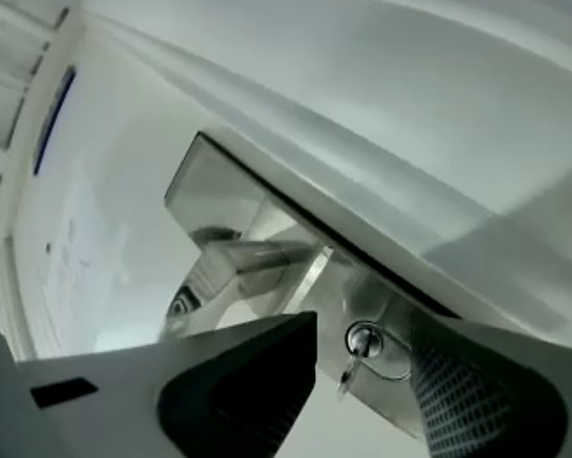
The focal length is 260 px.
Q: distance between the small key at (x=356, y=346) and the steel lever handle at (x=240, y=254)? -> roughly 7.7 centimetres
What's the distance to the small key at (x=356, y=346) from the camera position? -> Around 13.4 centimetres.
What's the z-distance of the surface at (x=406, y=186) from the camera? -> Close to 10.0 centimetres.
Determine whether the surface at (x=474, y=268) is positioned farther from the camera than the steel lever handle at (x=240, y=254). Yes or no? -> no
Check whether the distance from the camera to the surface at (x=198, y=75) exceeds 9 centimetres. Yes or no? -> yes
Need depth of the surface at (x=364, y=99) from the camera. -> The camera is 10.4 centimetres from the surface at (x=364, y=99).
